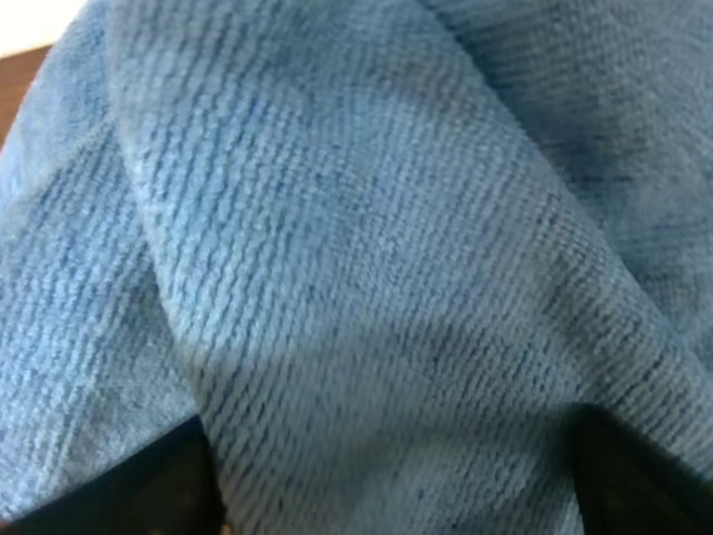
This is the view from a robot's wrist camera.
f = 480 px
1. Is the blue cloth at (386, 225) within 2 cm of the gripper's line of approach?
No
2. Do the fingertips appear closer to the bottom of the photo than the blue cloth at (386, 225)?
Yes
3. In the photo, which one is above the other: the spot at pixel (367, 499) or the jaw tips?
The jaw tips
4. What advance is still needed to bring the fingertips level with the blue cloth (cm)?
0.6
